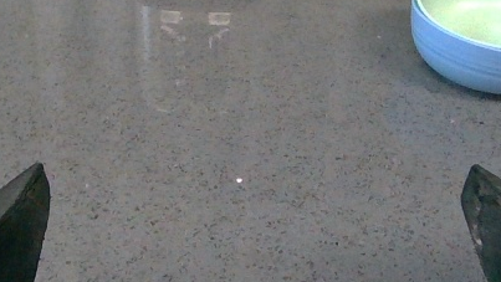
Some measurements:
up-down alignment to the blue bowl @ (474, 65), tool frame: Down: 11.0 cm
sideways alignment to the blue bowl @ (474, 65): Right: 19.7 cm
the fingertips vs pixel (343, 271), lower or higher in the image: Higher
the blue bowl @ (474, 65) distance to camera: 37.5 cm
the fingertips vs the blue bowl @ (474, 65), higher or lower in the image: Lower
